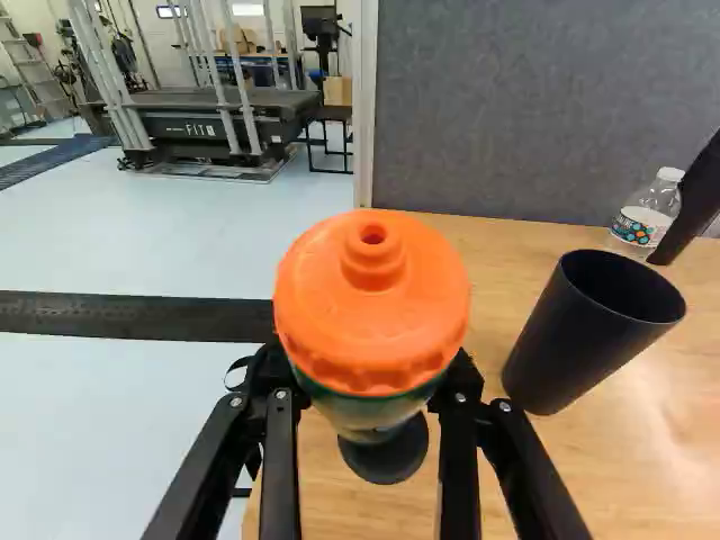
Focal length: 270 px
viewer distance to the spot at (213, 99) (metres) = 2.44
the spot at (78, 128) depth value (metres) = 4.21
depth offset the spot at (242, 48) relative to the spot at (358, 493) (metres) = 3.69
the spot at (163, 480) depth (metres) = 0.79
the spot at (82, 261) to the spot at (163, 480) dist (metres) = 1.67
distance camera to the spot at (327, 145) (metres) = 3.61
